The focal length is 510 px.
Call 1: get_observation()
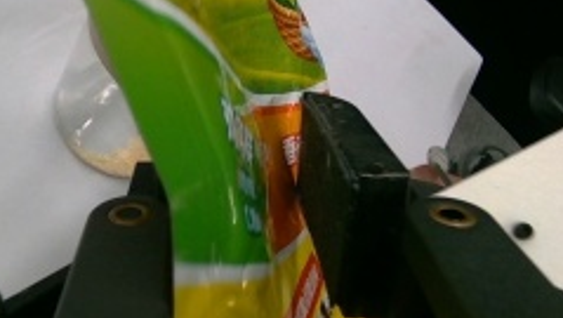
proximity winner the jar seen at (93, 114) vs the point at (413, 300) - The point at (413, 300).
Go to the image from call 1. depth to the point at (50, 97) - 259 mm.
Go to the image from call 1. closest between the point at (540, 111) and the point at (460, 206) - The point at (460, 206).
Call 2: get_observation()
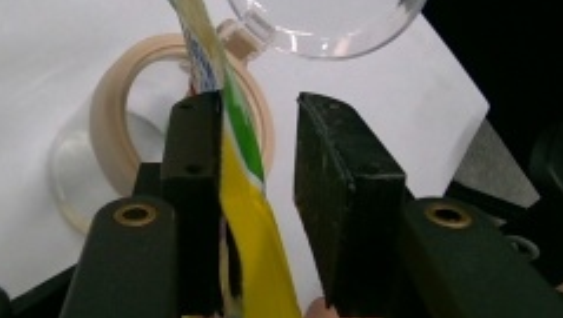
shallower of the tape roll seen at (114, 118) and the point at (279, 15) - The tape roll seen at (114, 118).
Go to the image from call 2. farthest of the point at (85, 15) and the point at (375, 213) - The point at (85, 15).
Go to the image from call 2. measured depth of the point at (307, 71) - 387 mm.
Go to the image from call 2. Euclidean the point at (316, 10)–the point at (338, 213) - 146 mm.
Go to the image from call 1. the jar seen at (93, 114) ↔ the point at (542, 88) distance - 343 mm.
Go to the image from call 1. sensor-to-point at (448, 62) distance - 488 mm.
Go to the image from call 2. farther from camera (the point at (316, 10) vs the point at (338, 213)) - The point at (316, 10).
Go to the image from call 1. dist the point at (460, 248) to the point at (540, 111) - 399 mm.
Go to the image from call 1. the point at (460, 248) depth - 74 mm.
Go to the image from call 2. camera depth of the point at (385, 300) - 88 mm.
